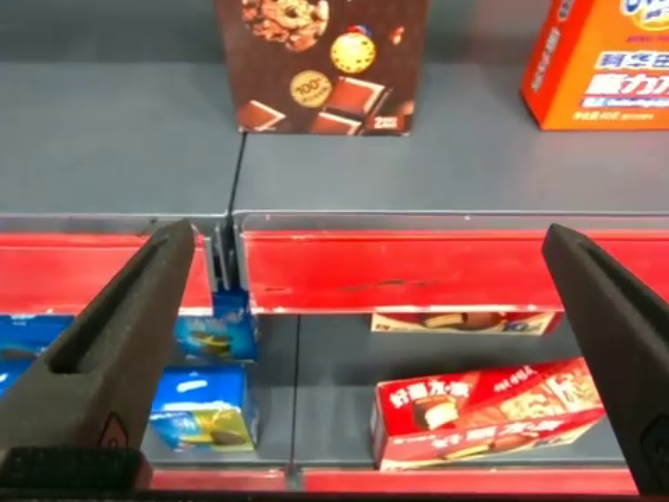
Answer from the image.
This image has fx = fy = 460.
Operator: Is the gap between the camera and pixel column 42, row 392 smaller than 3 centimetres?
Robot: no
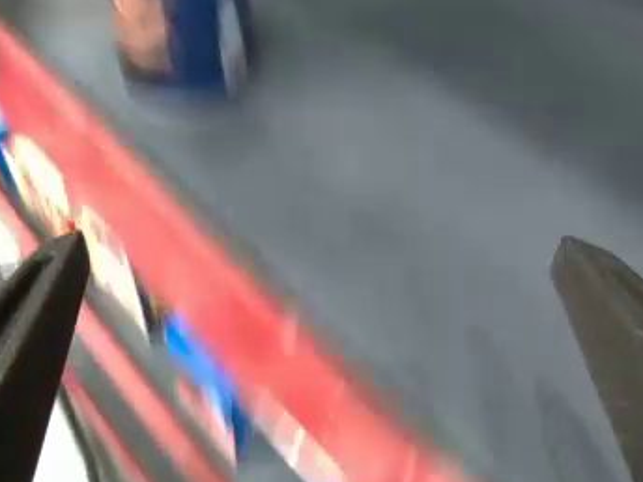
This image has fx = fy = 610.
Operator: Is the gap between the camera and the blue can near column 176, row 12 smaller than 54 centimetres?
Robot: yes
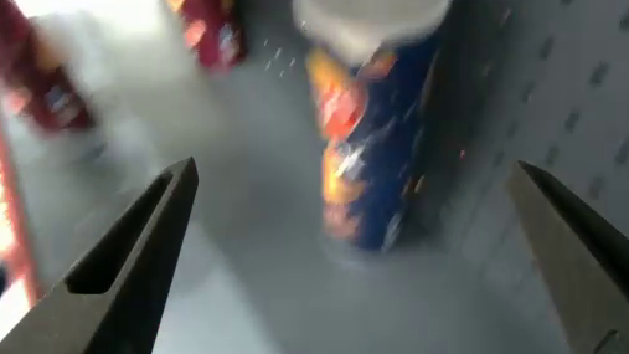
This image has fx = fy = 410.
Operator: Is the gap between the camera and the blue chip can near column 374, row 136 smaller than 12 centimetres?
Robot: no
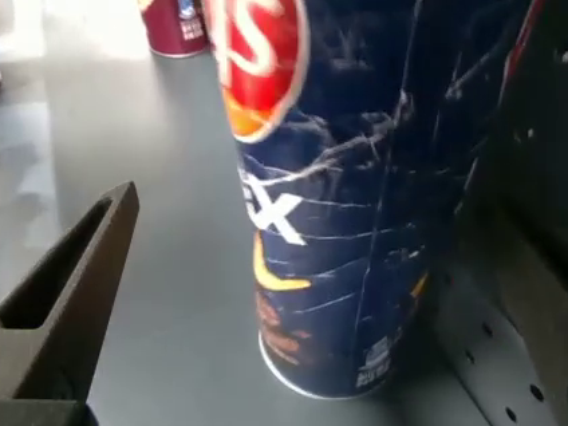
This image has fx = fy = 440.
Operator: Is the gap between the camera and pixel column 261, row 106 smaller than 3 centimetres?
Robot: no
